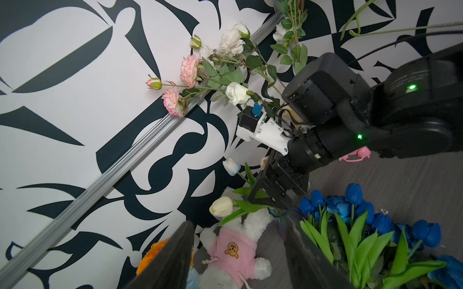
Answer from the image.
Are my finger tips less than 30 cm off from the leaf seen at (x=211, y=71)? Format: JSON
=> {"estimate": false}
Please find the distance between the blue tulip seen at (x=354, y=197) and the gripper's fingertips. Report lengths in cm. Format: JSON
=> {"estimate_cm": 37.6}
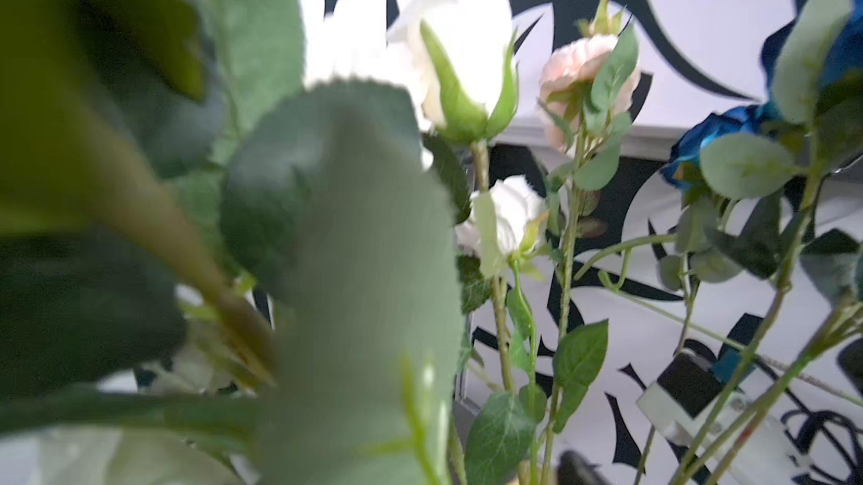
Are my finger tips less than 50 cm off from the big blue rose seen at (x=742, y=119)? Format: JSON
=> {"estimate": true}
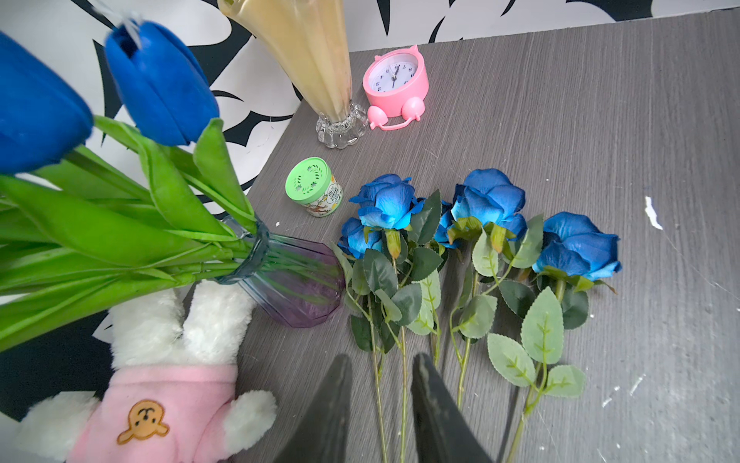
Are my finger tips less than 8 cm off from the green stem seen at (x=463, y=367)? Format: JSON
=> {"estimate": false}
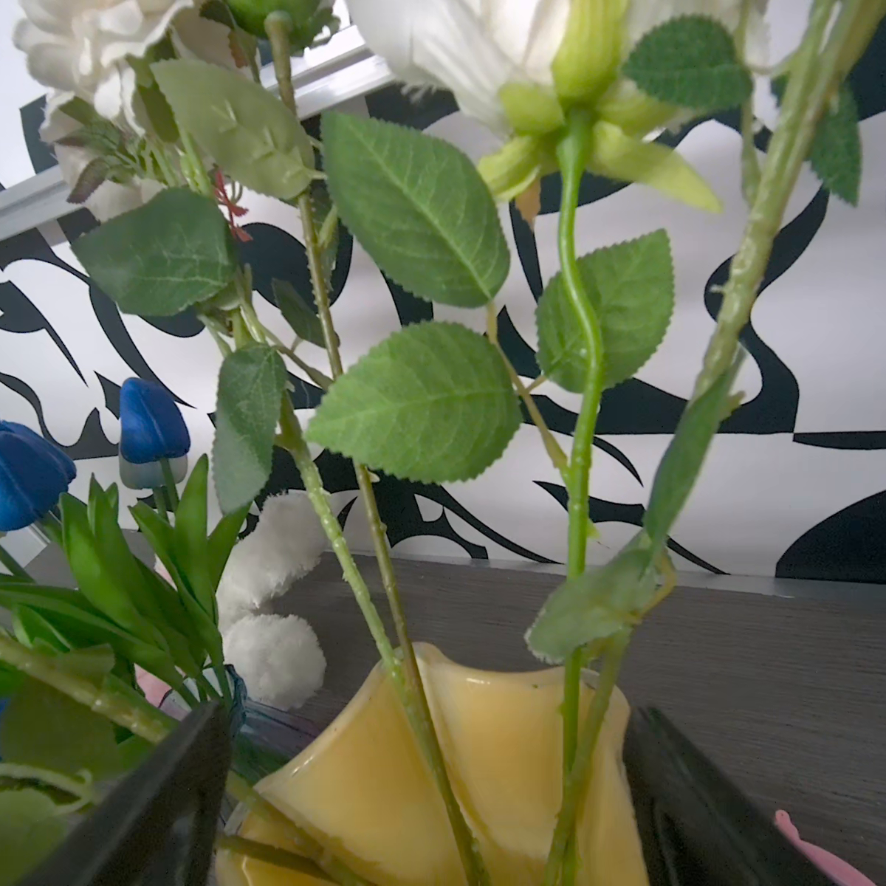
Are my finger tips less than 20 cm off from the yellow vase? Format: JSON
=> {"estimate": true}
